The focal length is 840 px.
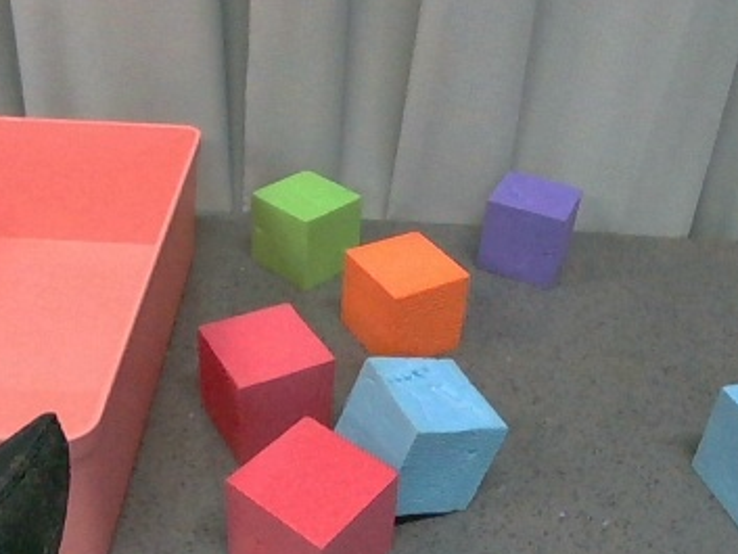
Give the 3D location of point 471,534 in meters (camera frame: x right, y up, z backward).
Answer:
(0.054, -0.137, -0.443)

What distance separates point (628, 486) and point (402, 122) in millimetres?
338

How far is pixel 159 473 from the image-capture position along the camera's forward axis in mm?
459

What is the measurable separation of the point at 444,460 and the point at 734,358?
286mm

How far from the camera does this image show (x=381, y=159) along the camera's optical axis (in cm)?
71.3

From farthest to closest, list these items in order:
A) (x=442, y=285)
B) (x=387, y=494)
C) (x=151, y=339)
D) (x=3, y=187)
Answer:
(x=3, y=187) > (x=442, y=285) > (x=151, y=339) > (x=387, y=494)

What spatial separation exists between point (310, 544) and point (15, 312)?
32.0 cm

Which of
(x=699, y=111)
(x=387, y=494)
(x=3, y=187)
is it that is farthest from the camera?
(x=699, y=111)

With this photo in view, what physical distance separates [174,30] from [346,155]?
171 millimetres

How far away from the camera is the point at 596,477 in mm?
486

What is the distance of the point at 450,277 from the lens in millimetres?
546

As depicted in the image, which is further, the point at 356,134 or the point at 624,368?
the point at 356,134

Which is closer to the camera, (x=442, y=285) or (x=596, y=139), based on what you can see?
(x=442, y=285)

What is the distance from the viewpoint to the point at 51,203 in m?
0.64

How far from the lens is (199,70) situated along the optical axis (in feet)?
2.14

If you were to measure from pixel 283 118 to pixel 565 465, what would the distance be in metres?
0.35

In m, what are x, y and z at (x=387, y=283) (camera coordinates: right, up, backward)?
(0.012, -0.004, -0.534)

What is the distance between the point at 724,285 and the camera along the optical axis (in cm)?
68.7

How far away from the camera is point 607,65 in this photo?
0.66m

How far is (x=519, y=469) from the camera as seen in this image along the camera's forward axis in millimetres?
487

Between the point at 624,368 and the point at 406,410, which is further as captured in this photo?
the point at 624,368

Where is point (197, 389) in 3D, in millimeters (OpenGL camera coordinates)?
(-108, -71, -521)

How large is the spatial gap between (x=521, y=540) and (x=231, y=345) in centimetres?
18.9
